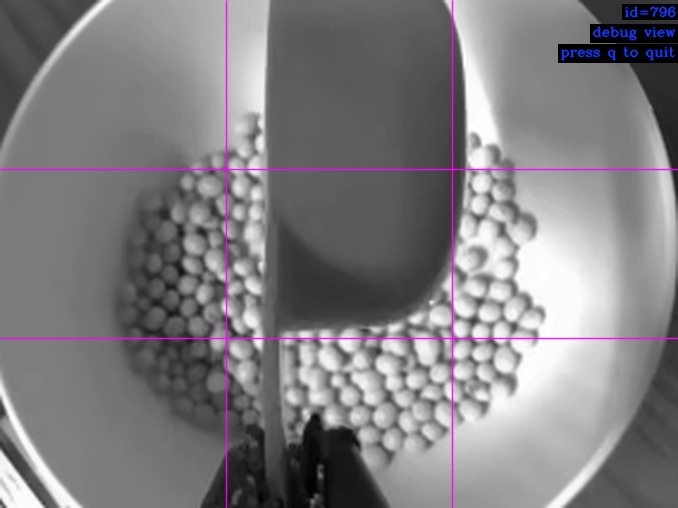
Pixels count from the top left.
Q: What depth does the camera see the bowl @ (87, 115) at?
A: Looks like 0.21 m.
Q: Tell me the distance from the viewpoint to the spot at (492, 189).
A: Roughly 0.23 m.
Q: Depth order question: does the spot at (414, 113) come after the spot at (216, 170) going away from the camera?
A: No.
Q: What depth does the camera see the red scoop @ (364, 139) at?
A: The depth is 0.10 m.
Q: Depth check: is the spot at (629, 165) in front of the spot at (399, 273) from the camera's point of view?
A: No.
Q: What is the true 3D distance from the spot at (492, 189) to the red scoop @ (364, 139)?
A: That's roughly 0.14 m.
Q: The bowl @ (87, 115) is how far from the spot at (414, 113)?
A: I'd say 0.14 m.
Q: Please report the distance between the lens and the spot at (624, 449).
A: Its depth is about 0.25 m.
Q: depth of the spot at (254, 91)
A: Roughly 0.24 m.
